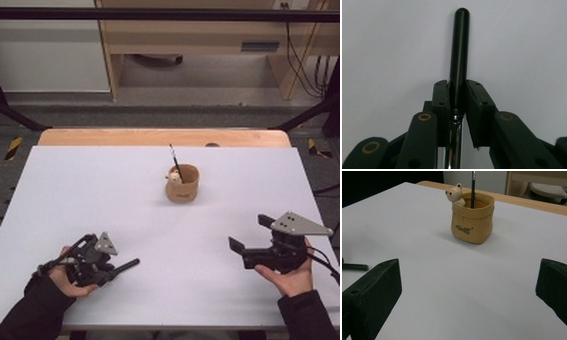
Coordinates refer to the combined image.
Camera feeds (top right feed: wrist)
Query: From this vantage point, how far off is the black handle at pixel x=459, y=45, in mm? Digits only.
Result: 95
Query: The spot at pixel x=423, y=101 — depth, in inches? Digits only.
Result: 4.4
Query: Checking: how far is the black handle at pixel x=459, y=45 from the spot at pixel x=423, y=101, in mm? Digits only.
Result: 48
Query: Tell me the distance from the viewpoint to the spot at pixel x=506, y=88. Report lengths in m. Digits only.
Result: 0.117
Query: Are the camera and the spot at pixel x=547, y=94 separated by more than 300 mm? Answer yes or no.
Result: no
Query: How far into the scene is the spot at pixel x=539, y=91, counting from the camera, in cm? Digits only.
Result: 11.9
